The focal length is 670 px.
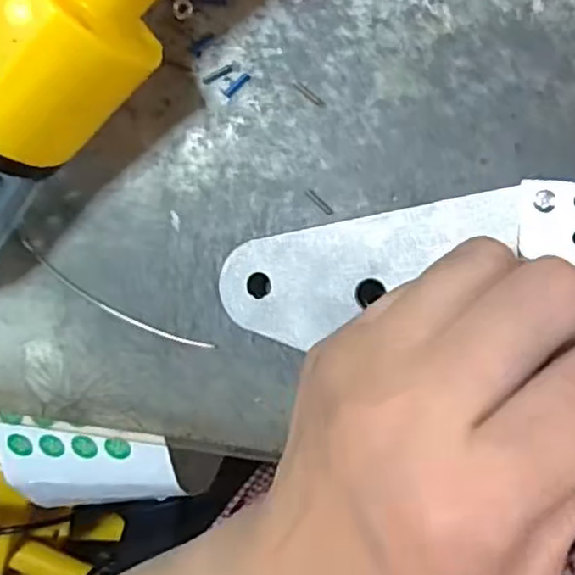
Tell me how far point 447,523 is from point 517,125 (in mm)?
127

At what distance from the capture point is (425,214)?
18.9cm

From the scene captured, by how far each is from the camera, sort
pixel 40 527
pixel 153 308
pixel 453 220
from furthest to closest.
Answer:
pixel 40 527, pixel 153 308, pixel 453 220

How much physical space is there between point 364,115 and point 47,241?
120mm

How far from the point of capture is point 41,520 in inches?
31.92

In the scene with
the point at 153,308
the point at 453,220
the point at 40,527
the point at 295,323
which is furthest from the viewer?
the point at 40,527

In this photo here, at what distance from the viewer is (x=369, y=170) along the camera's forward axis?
21.4 cm

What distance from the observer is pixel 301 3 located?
0.711 feet

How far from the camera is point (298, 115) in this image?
0.22m

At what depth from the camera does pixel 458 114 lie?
20.6cm

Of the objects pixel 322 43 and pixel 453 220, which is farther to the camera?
pixel 322 43

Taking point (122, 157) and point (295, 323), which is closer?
point (295, 323)

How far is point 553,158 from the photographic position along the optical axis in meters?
0.20

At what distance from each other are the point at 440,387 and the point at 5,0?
0.15m

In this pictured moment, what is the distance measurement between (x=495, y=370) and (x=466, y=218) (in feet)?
0.21

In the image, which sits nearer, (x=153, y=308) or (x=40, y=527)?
(x=153, y=308)

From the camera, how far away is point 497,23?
0.20m

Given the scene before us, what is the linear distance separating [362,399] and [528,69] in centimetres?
12.2

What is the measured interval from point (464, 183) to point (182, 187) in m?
0.09

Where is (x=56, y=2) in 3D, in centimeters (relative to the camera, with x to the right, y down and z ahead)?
(-6.1, -7.6, 17.8)

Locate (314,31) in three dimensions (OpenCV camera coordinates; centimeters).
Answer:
(0.9, -8.4, 21.6)

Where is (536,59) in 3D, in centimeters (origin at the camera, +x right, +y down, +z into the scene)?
(7.7, -7.1, 19.9)

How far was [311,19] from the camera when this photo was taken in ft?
0.71
